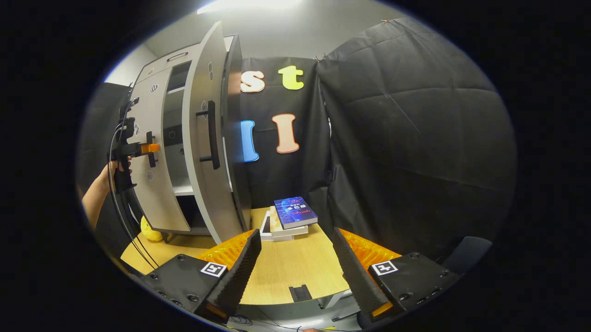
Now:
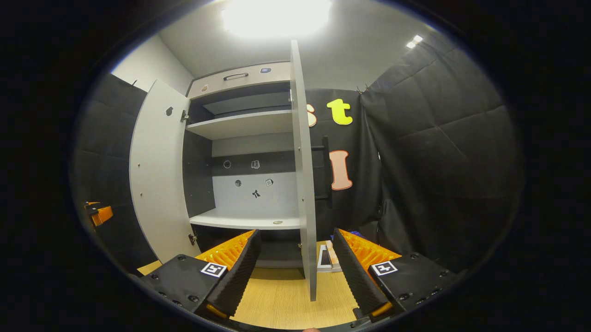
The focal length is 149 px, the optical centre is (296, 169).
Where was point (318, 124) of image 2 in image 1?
[266, 89]
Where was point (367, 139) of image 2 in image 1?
[317, 104]
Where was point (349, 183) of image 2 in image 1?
[295, 147]
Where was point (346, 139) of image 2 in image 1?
[295, 103]
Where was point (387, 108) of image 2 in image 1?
[339, 74]
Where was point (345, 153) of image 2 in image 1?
[292, 116]
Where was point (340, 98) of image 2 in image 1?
[293, 65]
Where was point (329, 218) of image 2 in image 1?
[276, 182]
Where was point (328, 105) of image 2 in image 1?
[280, 71]
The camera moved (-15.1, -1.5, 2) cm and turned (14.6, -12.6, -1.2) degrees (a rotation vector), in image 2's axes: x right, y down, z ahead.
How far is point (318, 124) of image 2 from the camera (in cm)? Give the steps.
In image 1: (266, 89)
Lens distortion: too large to triangulate
Depth ~ 109.0 cm
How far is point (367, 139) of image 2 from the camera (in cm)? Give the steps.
In image 1: (317, 104)
Lens distortion: too large to triangulate
Depth ~ 106.3 cm
